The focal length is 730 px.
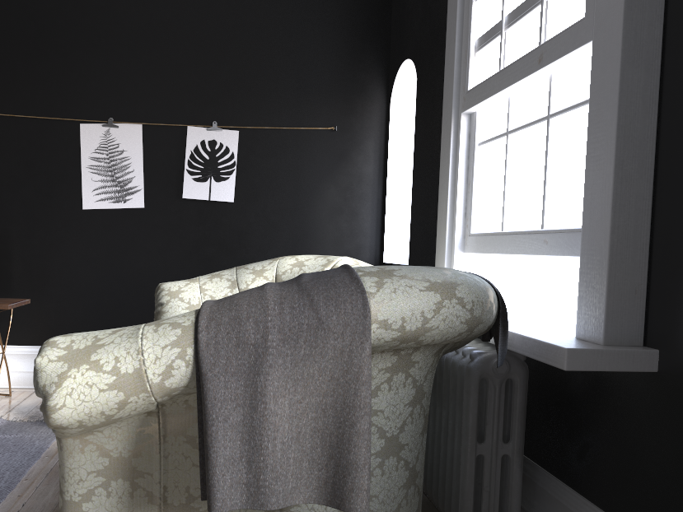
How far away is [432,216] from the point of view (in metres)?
4.64

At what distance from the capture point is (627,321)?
2231mm

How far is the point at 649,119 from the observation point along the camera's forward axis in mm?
2232

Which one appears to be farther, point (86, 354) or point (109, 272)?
point (109, 272)

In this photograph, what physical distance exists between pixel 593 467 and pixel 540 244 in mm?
872

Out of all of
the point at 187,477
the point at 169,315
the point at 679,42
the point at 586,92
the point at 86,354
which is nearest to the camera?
the point at 86,354

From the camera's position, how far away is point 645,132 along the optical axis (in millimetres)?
2231

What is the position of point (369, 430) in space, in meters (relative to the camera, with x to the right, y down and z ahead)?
(0.06, 0.41, 1.67)

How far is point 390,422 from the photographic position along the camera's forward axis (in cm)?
197

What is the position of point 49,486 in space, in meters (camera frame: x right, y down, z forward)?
(-1.38, 1.09, 3.41)

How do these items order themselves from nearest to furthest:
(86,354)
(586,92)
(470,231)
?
(86,354) < (586,92) < (470,231)

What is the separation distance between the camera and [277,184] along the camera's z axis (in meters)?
5.94

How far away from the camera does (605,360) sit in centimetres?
214

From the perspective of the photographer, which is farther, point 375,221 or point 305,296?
point 375,221

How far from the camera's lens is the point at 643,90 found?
223 centimetres

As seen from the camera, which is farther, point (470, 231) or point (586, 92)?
point (470, 231)

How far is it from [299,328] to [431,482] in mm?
1750

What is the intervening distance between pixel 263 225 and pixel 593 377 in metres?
3.77

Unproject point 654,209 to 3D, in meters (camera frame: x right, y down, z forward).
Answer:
(0.96, -0.14, 2.23)

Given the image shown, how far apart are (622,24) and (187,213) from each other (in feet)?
13.7

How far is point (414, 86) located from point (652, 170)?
386 cm

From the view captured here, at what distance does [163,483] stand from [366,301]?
0.69 m

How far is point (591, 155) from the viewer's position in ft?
7.72
